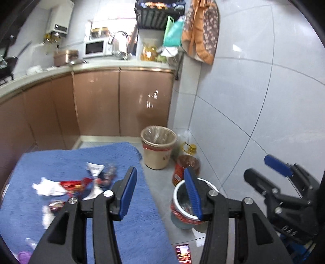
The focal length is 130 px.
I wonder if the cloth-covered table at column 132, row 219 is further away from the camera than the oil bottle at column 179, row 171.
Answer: Nope.
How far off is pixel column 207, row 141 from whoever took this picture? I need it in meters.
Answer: 0.743
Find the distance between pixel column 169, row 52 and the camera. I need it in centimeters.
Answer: 67.6
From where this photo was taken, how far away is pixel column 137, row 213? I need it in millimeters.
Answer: 265
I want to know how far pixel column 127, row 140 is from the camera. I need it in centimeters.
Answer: 126.0
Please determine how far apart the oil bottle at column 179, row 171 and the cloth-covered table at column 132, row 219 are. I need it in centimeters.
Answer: 58.9
